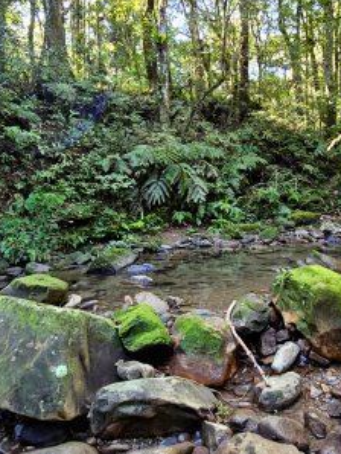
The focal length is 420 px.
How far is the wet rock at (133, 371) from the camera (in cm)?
352.1
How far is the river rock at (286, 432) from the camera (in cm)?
293.6
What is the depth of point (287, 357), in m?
3.79
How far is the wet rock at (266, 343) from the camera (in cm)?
407.4
